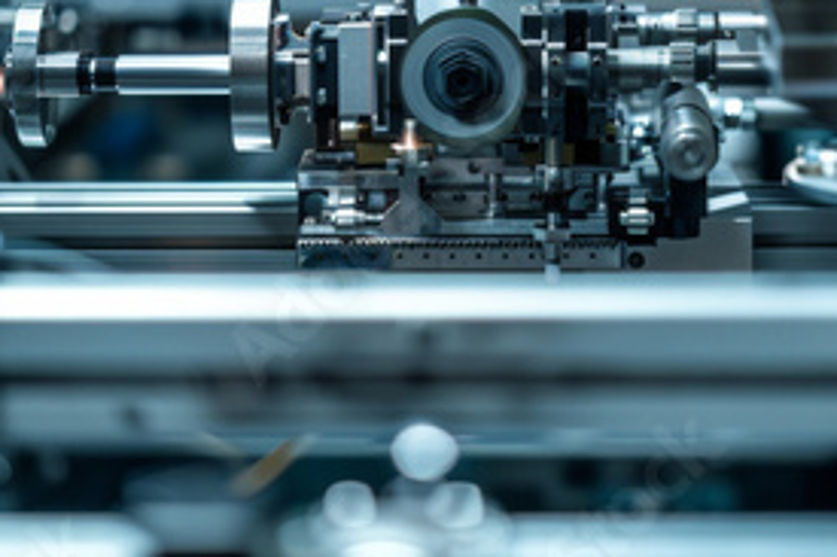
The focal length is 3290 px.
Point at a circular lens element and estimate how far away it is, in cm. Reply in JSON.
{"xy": [464, 80], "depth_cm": 120.6}
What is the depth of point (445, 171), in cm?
126.4
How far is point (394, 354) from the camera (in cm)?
103.0
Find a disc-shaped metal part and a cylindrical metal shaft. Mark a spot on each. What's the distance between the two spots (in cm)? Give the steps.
Disc-shaped metal part: at (254, 71), depth ~ 124.0 cm
Cylindrical metal shaft: at (132, 74), depth ~ 129.0 cm
Offset across the image ~ 5.1 cm
Depth offset = 129.0 - 124.0 = 5.0 cm
Distance = sqrt(offset across the image**2 + depth offset**2) = sqrt(5.1**2 + 5.0**2) = 7.1 cm
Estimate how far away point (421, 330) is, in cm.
102.7
